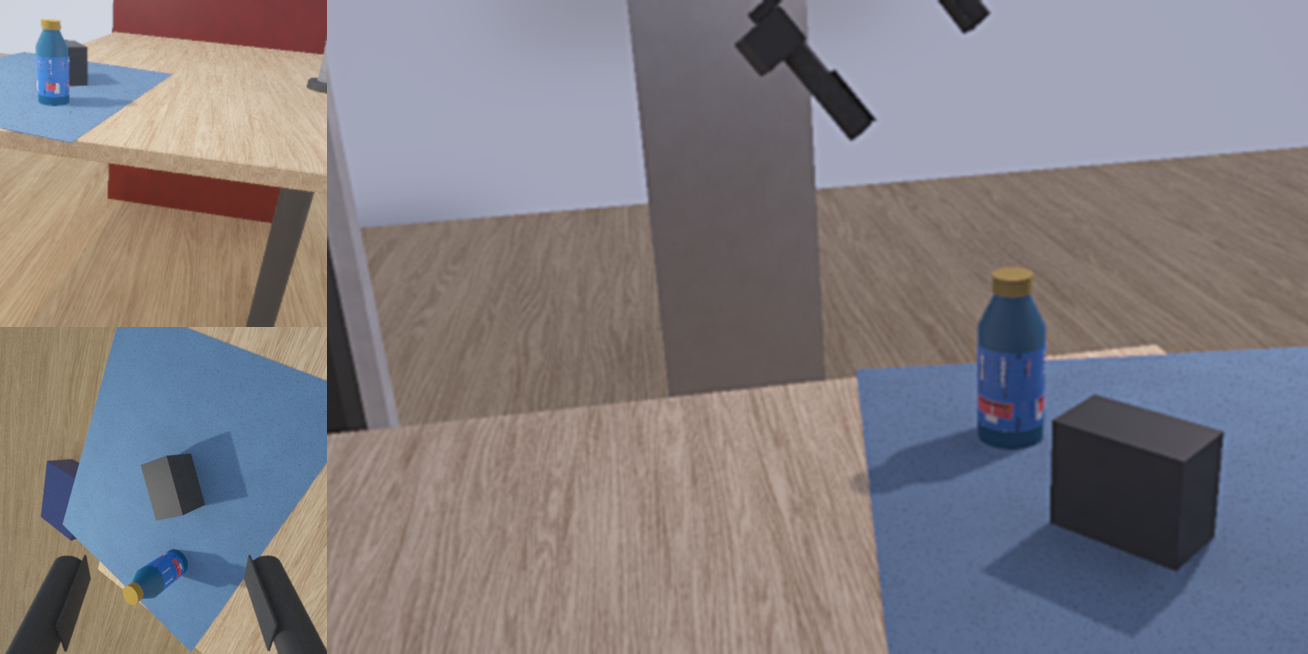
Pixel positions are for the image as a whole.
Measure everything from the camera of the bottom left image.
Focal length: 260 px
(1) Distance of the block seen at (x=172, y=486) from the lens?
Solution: 15.3 inches
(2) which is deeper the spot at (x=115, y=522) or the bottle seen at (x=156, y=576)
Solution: the spot at (x=115, y=522)
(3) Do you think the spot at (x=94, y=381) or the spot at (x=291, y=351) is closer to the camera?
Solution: the spot at (x=291, y=351)
